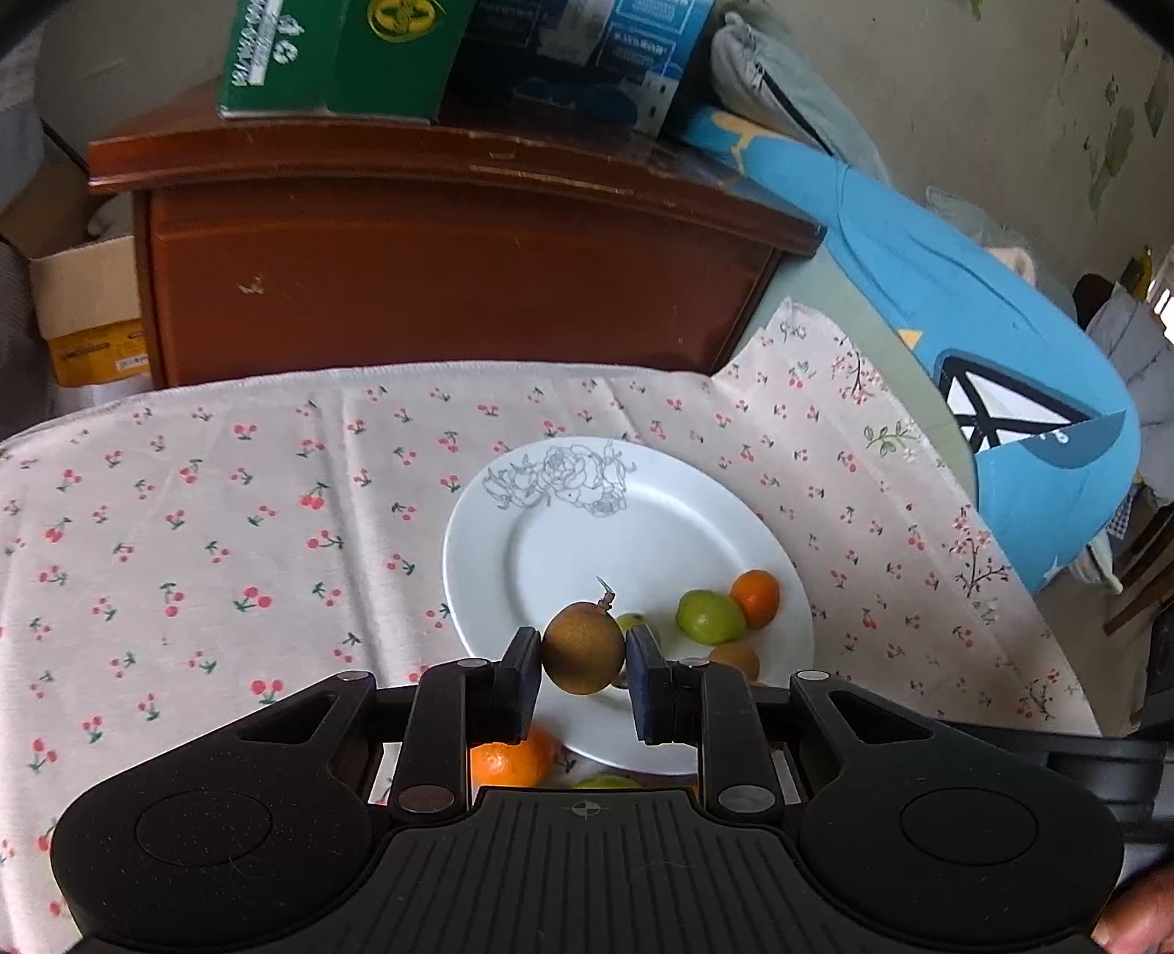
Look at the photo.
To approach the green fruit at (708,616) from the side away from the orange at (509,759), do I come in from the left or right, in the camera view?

right

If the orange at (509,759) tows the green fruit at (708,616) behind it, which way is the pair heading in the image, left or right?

left

